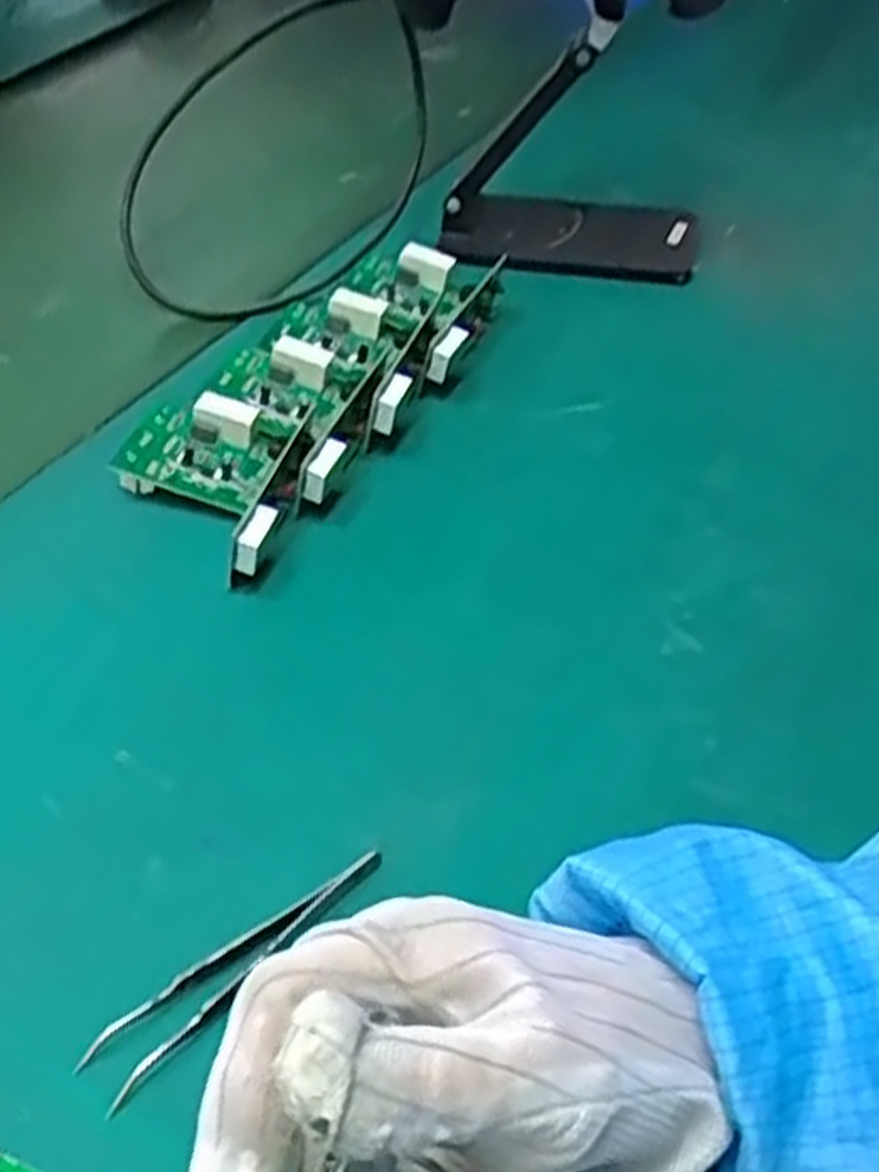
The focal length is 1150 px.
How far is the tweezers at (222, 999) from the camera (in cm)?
37.0
